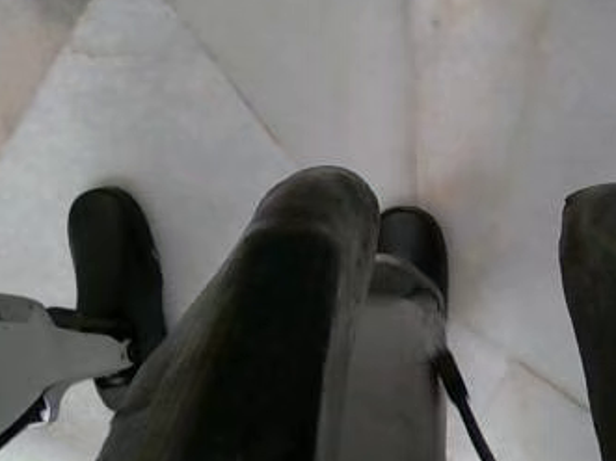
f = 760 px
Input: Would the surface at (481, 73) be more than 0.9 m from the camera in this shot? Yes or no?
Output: No
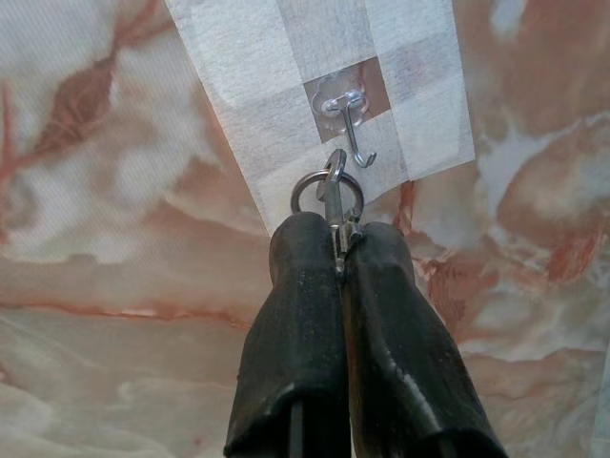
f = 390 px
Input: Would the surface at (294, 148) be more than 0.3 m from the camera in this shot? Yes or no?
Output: No
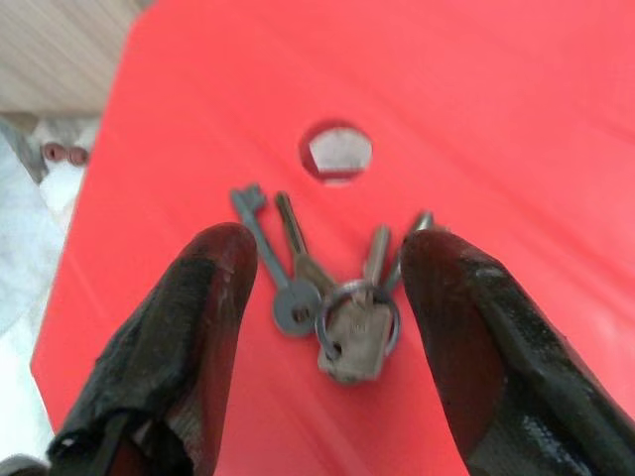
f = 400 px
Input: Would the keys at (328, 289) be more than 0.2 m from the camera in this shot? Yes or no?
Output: No
